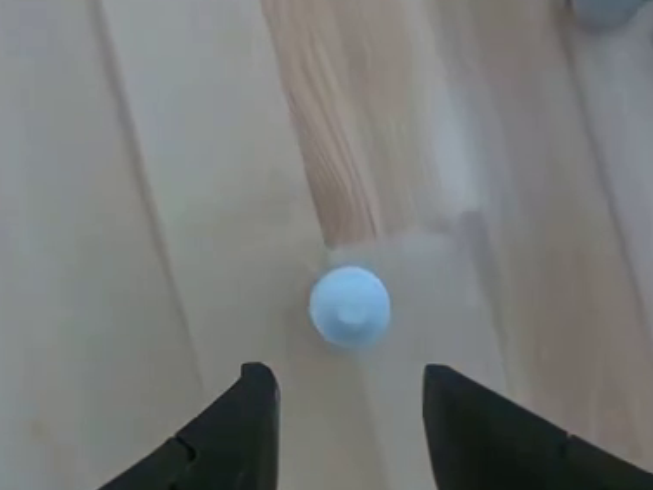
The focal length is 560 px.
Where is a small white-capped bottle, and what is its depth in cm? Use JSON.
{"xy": [350, 307], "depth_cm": 13.6}
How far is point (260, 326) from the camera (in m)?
0.157
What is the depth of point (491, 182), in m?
0.153
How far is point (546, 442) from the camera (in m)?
0.072
